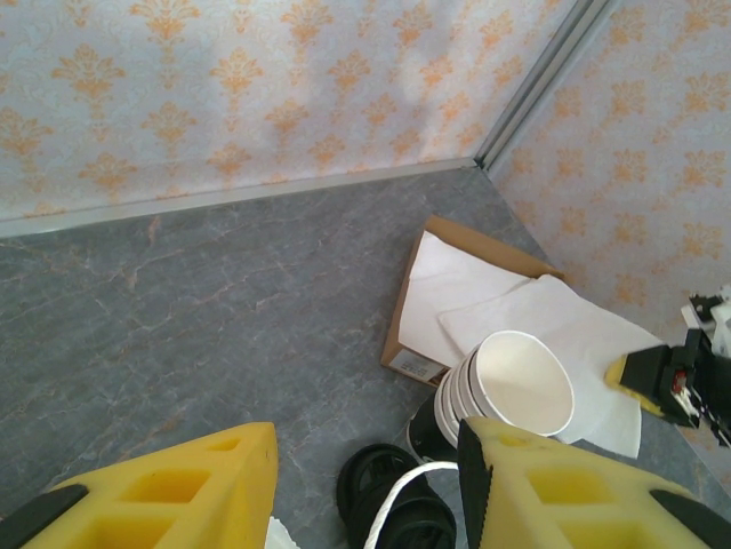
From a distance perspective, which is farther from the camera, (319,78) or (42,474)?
(319,78)

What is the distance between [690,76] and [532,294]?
1.100 feet

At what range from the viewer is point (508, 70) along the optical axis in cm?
69.4

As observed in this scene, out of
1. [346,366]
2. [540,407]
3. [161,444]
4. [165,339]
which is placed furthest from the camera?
[346,366]

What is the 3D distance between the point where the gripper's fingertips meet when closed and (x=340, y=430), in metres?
0.395

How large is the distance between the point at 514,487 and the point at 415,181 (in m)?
0.697

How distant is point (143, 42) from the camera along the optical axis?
0.418 m

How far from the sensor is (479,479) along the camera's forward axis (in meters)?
0.077

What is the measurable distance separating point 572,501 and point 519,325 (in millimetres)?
548

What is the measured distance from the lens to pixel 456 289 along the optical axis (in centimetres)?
59.3

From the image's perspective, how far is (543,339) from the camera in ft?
1.866

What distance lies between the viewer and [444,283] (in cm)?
59.5

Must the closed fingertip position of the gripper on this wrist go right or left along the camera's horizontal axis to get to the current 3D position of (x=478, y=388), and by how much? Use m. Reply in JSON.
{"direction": "right", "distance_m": 0.089}

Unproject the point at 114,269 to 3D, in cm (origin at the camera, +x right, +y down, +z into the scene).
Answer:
(-26.9, -0.7, 49.0)

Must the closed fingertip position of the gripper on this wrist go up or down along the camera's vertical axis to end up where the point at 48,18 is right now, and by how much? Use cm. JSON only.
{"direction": "up", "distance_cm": 24.7}

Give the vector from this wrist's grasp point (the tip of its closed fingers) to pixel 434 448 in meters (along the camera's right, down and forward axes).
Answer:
(0.071, 0.132, 0.337)

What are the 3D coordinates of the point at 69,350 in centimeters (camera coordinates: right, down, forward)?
(-28.1, 7.2, 42.9)

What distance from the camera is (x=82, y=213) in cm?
52.4

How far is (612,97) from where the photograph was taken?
0.648 meters

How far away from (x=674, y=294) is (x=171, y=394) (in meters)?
0.672

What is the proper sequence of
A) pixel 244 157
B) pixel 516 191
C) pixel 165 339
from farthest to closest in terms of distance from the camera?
pixel 516 191 > pixel 244 157 > pixel 165 339

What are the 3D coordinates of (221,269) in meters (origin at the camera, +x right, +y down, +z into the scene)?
(-0.164, -0.007, 0.530)

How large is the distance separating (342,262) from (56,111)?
34.5 cm

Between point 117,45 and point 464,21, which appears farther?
point 464,21

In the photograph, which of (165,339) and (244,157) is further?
(244,157)

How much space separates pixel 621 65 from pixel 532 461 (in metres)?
0.730

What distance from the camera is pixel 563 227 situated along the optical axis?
2.509 feet
